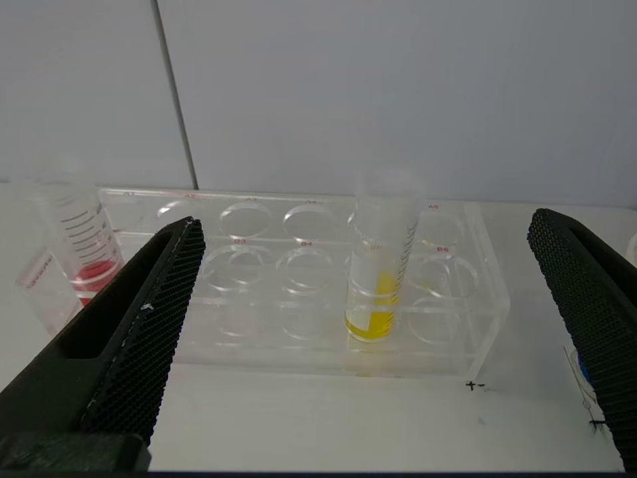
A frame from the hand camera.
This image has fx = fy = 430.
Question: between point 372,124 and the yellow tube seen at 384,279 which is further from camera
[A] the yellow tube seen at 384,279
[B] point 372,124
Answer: B

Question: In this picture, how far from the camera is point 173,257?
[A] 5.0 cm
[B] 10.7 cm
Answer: B

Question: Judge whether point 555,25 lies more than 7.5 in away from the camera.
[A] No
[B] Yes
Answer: B

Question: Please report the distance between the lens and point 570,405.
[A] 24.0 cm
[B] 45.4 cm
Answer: A

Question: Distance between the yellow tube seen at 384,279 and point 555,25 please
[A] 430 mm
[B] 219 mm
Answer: B

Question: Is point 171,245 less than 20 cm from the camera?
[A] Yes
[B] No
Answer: A

